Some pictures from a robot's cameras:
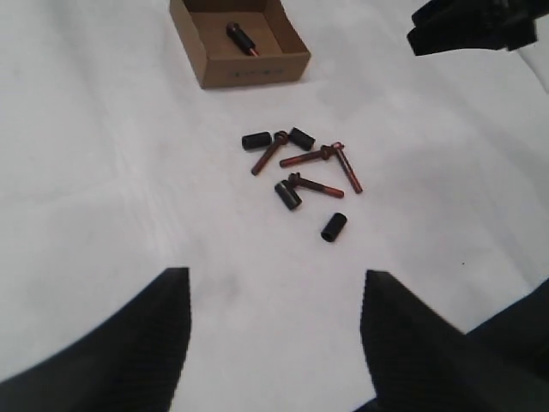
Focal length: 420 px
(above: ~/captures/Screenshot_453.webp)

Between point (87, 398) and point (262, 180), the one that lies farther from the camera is point (262, 180).
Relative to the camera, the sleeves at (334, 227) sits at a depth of 47.6cm.
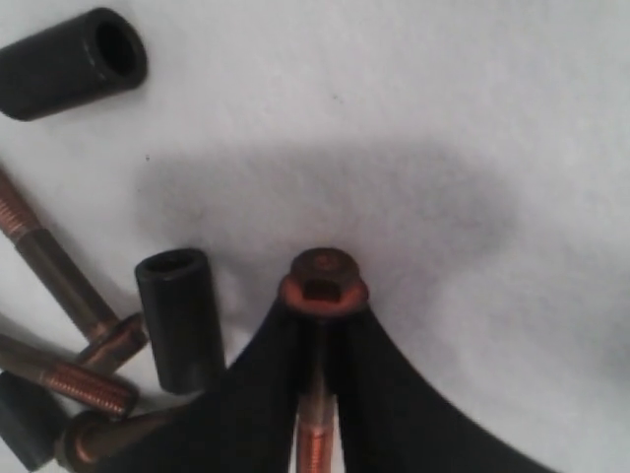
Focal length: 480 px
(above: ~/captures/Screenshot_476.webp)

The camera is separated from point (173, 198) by 11.5cm.
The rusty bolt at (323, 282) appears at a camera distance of 10.1cm.
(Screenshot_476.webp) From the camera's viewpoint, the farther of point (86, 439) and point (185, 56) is point (86, 439).
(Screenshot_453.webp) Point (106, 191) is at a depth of 42.8cm.
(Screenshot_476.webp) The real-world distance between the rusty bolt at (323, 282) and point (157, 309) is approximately 3.8cm.
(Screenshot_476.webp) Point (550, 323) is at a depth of 9.8cm.
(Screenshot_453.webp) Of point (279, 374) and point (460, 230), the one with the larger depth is point (460, 230).
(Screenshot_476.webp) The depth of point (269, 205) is 10.8cm.
